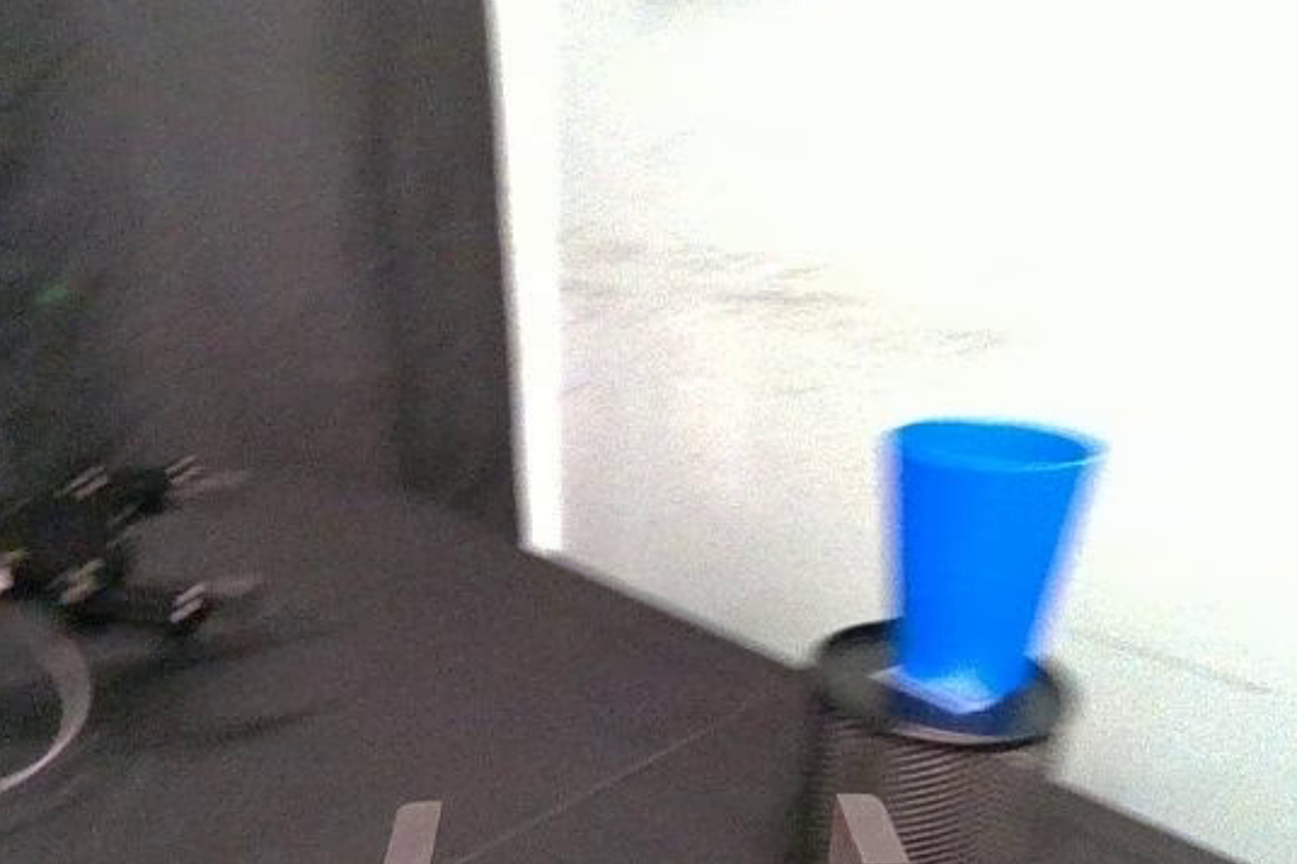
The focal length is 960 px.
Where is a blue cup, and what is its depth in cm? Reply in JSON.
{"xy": [988, 497], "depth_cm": 27.8}
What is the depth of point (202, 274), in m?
0.83
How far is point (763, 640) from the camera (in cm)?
93.7
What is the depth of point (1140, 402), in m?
0.61
